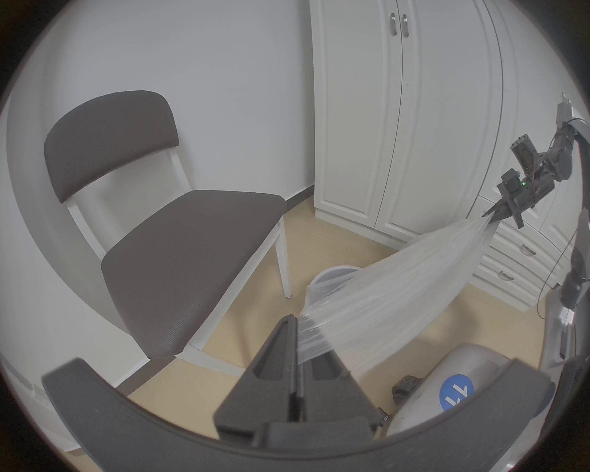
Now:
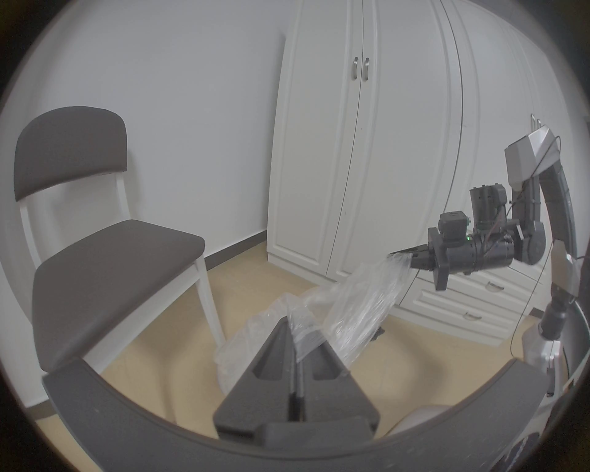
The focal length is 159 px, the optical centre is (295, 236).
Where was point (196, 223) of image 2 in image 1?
[248, 187]
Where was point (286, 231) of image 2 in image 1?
[335, 186]
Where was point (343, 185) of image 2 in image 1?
[392, 139]
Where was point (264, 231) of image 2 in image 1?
[309, 187]
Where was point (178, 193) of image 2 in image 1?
[229, 160]
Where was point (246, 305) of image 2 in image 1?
[303, 258]
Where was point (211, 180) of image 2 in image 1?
[256, 144]
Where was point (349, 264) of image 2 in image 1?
[397, 217]
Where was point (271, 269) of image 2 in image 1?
[320, 224]
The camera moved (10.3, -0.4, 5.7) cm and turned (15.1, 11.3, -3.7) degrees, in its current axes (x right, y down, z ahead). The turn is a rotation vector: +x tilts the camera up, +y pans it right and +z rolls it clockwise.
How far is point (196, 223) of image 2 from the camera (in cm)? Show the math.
In image 1: (248, 187)
Lens distortion: too large to triangulate
Estimated depth ≈ 73.1 cm
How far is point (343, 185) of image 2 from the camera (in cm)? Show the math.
In image 1: (392, 139)
Lens distortion: too large to triangulate
Estimated depth ≈ 62.8 cm
